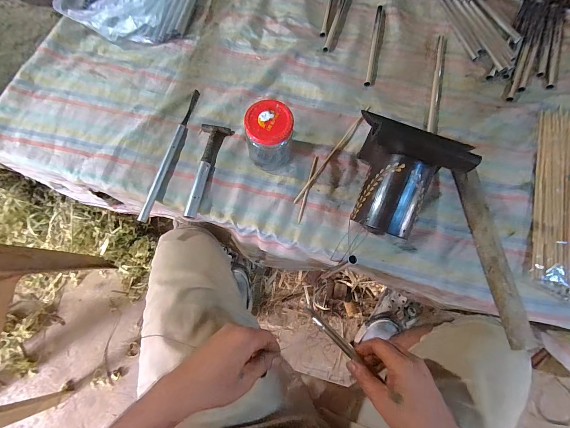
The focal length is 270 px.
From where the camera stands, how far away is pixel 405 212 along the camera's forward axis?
346 millimetres

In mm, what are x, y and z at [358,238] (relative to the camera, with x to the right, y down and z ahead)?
(111, 36, 410)

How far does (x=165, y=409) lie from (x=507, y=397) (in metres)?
0.45

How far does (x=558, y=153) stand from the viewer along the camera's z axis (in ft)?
1.42

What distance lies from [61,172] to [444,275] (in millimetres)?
600

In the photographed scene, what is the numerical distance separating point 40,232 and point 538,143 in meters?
1.19

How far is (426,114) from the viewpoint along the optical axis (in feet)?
1.51

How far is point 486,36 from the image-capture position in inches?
19.74

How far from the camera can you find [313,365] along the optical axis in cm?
84.1

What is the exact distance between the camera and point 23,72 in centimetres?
45.2

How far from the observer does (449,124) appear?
45.4 cm

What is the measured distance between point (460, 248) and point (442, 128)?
198mm

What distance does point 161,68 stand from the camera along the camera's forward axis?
0.48 m

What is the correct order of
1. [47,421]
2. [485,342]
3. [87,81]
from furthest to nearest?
[47,421] → [87,81] → [485,342]

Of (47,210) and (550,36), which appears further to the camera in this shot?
(47,210)

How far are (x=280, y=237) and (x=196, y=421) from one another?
0.26 meters

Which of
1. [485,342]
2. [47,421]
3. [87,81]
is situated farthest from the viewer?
[47,421]

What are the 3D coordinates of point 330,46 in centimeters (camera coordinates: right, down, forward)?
(8.3, -30.4, 49.7)

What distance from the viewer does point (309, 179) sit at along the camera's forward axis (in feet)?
1.42

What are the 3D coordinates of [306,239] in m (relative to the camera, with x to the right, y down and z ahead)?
(0.031, 0.038, 0.404)

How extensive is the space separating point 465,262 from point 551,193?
0.578ft

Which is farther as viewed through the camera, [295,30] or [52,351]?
[52,351]

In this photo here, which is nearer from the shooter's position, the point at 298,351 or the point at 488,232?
the point at 488,232
